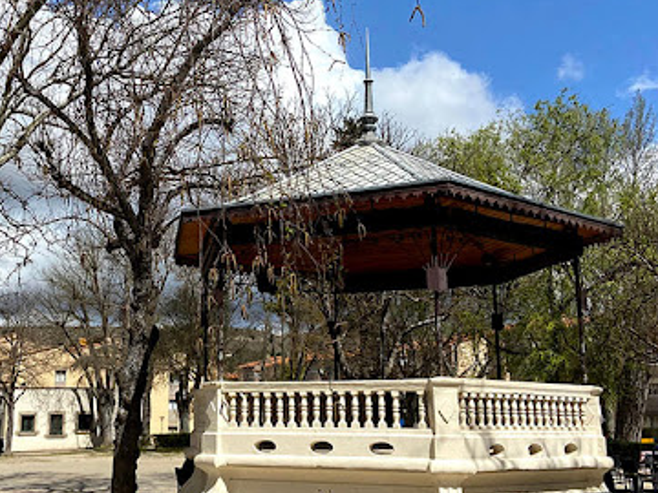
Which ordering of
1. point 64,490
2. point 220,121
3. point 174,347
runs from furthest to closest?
point 174,347
point 64,490
point 220,121

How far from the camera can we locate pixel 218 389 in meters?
14.4

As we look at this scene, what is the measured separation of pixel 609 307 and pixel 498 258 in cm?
1305

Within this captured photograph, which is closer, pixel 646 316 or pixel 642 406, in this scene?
pixel 646 316

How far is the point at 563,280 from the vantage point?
31.9 m

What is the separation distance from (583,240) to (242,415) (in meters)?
7.32

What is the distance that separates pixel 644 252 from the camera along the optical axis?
27.6 meters

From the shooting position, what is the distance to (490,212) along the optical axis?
623 inches

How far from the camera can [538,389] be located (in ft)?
49.0

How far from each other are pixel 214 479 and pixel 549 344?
65.9 ft

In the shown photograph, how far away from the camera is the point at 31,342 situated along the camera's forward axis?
54.3 m

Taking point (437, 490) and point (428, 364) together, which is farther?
point (428, 364)

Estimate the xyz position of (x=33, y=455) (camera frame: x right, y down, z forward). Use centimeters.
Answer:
(-1575, 1121, 4509)

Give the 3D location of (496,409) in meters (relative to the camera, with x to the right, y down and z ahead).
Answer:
(2.62, 2.59, 14.16)

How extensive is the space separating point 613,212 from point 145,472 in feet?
62.3

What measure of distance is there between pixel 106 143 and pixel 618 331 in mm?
21805

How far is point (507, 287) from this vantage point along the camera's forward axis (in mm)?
31356

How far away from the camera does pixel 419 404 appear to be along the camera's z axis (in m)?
13.4

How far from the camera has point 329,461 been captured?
13369 millimetres

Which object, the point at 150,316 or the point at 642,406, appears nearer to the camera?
the point at 150,316

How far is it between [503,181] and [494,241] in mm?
13050

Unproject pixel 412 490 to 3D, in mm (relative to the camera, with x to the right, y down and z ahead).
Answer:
(1224, 3642, 13180)

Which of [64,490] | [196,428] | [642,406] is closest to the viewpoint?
[196,428]
